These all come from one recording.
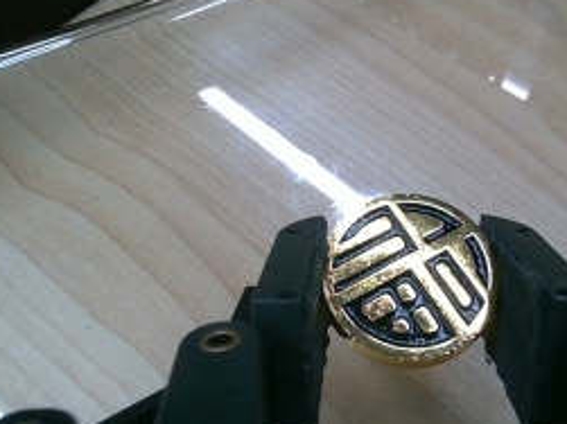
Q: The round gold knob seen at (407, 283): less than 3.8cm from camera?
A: no
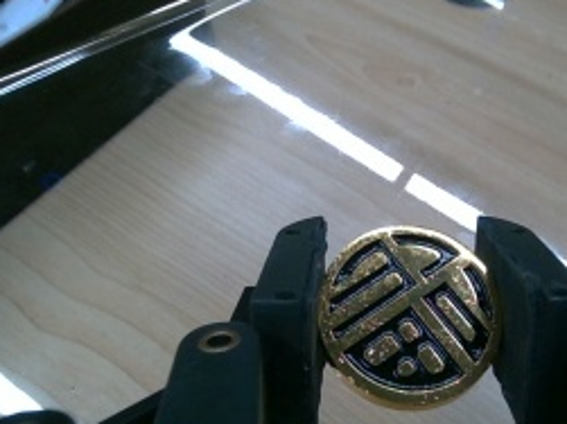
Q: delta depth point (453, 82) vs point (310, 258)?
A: 16cm
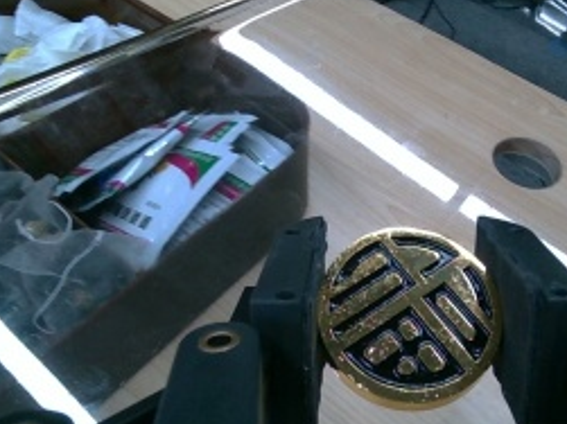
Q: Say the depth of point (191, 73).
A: 34cm
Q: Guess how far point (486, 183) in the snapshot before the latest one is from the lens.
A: 21cm
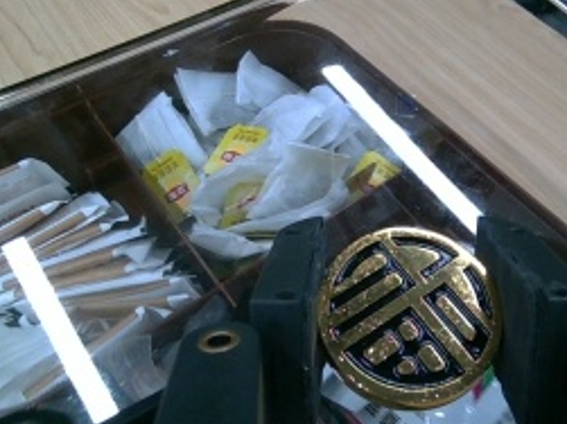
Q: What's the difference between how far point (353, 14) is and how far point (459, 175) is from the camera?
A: 16cm
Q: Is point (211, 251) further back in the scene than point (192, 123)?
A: no
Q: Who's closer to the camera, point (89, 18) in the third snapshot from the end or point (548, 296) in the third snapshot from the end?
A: point (548, 296) in the third snapshot from the end
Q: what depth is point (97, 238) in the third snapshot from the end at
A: 21cm
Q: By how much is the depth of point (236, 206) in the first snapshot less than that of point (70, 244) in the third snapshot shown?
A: 7cm
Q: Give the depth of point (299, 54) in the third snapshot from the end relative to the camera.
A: 26cm
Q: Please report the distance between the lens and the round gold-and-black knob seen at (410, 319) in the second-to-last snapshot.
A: 8cm
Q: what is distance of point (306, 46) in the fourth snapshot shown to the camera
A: 28cm
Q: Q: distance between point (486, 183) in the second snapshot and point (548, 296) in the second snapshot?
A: 16cm
